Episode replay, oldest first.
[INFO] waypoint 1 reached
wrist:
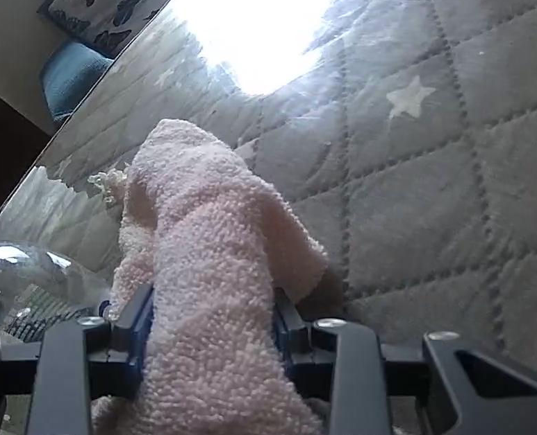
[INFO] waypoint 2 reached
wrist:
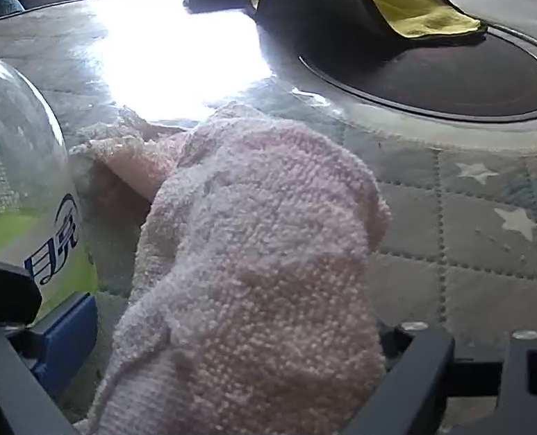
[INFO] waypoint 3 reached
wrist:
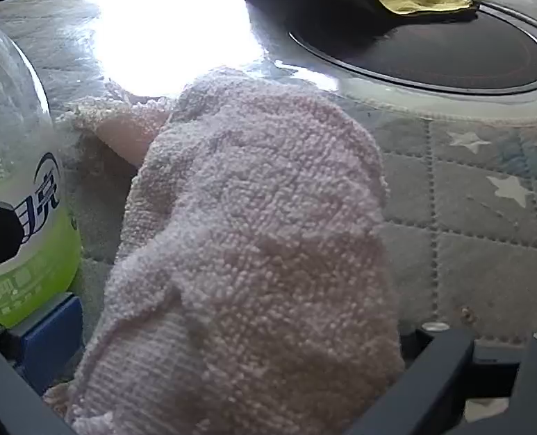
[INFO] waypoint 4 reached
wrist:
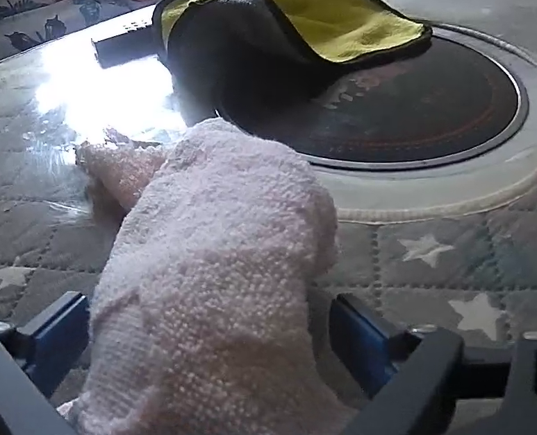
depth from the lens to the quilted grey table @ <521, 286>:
0.209 m
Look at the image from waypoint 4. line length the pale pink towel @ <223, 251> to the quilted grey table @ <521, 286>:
0.156 m
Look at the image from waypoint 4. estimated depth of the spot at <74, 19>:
1.528 m
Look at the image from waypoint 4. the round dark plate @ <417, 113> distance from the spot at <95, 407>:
0.296 m
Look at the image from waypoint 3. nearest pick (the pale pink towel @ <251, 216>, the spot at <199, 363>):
The spot at <199, 363>
